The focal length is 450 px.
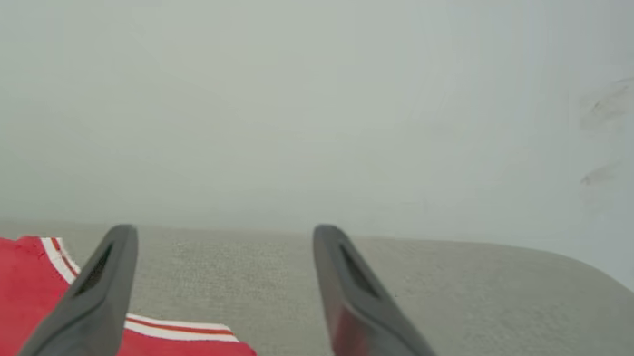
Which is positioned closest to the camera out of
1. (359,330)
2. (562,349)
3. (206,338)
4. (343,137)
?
(359,330)

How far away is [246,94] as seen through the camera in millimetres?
542

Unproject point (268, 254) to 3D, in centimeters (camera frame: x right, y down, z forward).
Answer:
(-4.3, 6.9, 39.6)

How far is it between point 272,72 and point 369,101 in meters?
0.12

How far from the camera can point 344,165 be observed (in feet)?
1.94

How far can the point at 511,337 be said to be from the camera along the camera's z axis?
33.4 centimetres

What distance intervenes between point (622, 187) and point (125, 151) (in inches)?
25.32

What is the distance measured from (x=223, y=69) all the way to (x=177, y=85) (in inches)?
2.34

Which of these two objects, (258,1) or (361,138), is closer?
(258,1)

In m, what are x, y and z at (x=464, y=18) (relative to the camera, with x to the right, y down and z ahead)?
(0.159, -0.176, 0.550)

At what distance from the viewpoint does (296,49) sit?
533 millimetres

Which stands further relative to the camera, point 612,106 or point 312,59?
point 612,106

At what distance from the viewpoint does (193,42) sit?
0.51 meters

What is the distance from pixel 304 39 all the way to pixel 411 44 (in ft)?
0.40

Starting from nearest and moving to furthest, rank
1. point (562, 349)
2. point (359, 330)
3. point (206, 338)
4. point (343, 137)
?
point (359, 330) → point (206, 338) → point (562, 349) → point (343, 137)

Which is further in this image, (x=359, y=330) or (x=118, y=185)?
(x=118, y=185)

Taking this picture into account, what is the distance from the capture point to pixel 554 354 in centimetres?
32.5

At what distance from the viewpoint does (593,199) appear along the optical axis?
655 millimetres

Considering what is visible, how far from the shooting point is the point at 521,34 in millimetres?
565

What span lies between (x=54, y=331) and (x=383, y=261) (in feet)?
1.20

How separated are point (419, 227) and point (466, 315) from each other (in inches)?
11.51

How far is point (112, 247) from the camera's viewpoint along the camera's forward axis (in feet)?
0.30

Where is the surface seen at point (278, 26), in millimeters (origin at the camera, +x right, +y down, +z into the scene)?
(-45, -172, 522)
